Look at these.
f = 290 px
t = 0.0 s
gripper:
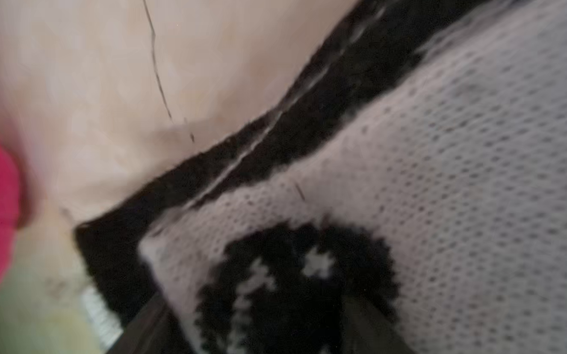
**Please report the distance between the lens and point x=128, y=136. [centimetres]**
13 cm.

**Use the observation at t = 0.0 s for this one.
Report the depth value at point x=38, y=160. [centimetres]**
Maybe 15 cm.

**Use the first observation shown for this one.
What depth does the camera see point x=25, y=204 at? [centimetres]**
The camera is 15 cm from point x=25, y=204.

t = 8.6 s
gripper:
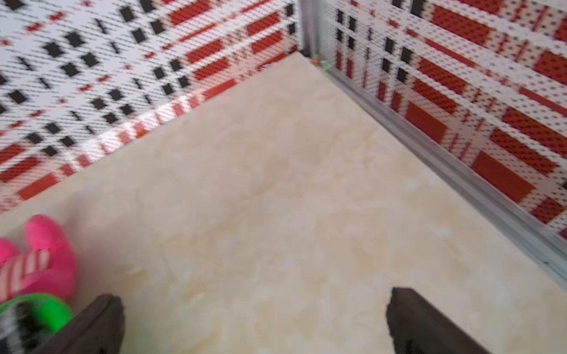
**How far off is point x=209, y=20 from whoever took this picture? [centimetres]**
46 cm, roughly.

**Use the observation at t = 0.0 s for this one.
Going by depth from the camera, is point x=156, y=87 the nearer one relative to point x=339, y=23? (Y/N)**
N.

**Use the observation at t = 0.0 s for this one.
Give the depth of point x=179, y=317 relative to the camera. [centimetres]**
10 cm or so.

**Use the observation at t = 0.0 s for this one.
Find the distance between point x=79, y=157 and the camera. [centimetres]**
Close to 14 cm.

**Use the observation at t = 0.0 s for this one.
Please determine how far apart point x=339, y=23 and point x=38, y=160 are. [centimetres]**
It comes to 17 cm.

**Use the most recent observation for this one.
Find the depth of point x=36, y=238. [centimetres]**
Roughly 33 cm.

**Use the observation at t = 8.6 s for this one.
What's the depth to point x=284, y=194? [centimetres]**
Depth: 41 cm.

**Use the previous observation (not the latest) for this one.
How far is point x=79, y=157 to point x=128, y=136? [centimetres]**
Roughly 3 cm in a straight line.

